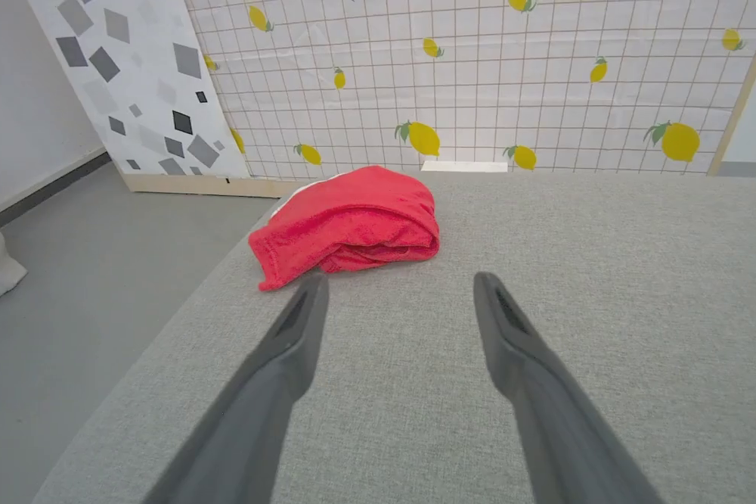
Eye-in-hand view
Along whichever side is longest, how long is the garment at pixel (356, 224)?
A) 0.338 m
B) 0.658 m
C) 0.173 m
C
